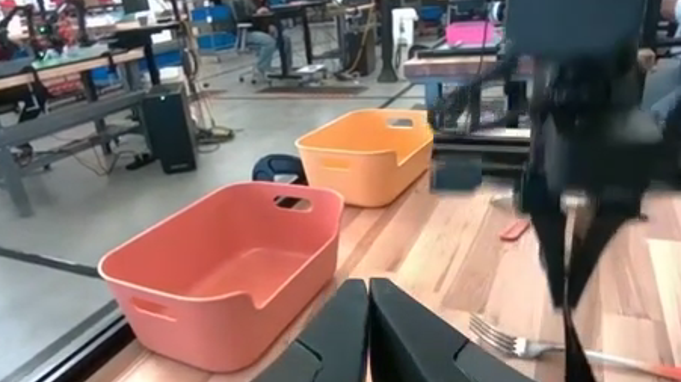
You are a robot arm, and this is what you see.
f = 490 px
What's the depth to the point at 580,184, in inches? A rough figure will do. 10
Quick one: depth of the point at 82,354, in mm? 373
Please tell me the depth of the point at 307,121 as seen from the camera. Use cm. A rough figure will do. 446
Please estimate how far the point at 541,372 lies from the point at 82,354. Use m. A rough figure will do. 0.35
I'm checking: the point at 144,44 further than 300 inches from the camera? no
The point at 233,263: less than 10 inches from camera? no
